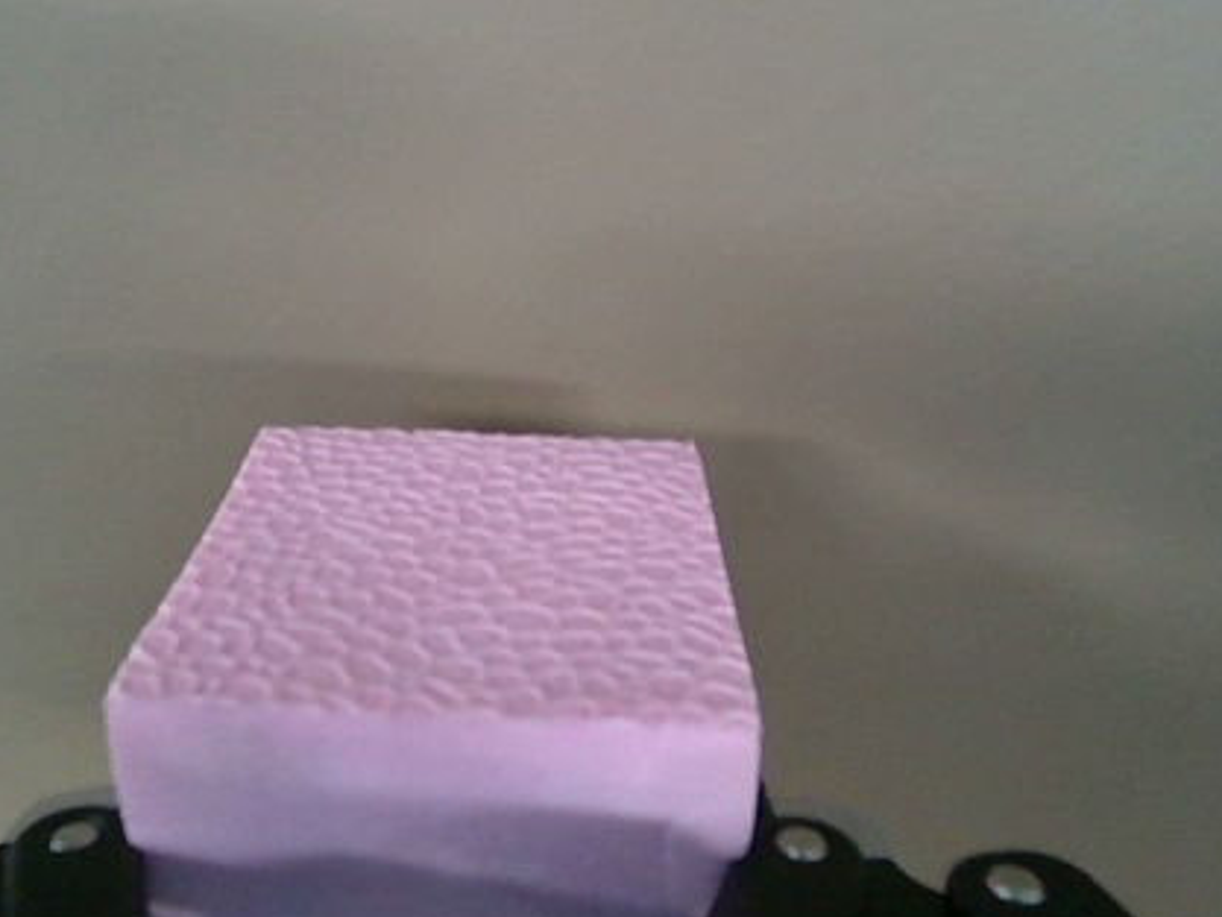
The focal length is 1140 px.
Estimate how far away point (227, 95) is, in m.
0.184
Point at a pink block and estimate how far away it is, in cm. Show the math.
Position in the image: (435, 648)
Edges: (155, 618), (754, 689)
Apparent size = √((754 - 155)² + (689 - 618)²) = 603 px
Real size ≈ 6.1 cm
Distance = focal length × real size / apparent size = 1140 × 6.1 / 603 = 11.5 cm
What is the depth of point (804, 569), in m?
0.198
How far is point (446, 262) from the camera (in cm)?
18.8
